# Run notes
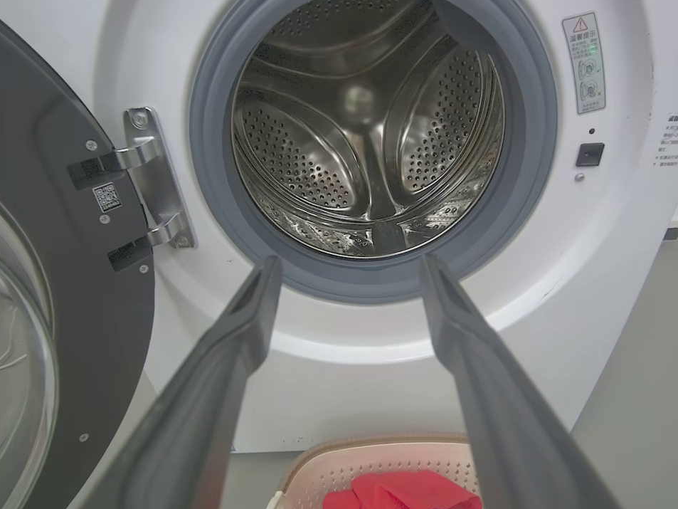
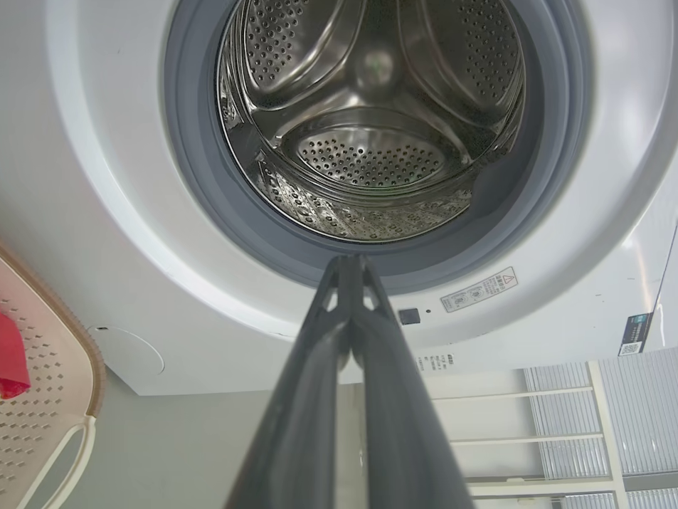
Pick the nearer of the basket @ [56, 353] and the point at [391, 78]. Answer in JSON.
{"result": "basket @ [56, 353]"}
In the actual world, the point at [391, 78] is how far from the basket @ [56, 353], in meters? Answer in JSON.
{"result_m": 0.618}
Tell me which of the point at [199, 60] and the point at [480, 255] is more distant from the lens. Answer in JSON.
{"result": "point at [480, 255]"}
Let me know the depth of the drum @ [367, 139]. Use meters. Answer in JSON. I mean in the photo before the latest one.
{"result_m": 0.688}
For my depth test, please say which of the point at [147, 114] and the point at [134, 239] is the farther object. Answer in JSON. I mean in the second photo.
{"result": "point at [134, 239]"}
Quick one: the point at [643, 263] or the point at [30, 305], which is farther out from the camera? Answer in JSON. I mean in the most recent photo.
{"result": "point at [30, 305]"}
